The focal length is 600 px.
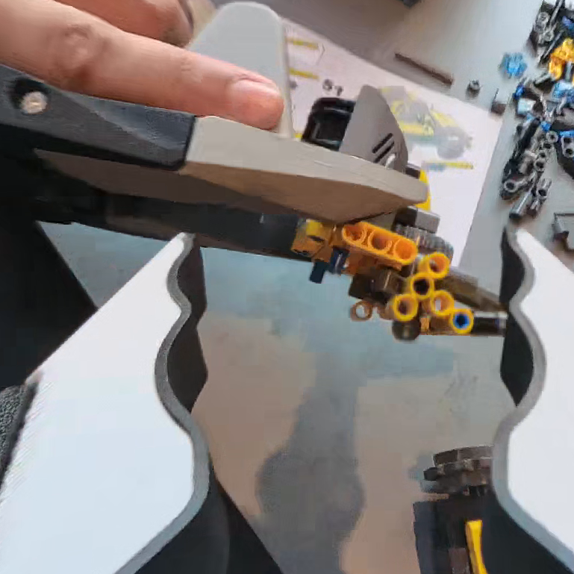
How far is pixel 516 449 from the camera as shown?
7.6 cm

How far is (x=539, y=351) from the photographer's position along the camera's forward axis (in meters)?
0.092

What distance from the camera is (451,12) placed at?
37.9 centimetres

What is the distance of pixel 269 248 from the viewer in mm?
225

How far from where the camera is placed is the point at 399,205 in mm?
166

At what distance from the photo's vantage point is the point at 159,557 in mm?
67

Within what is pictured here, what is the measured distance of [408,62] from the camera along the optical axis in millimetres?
360

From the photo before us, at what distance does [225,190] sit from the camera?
161 mm
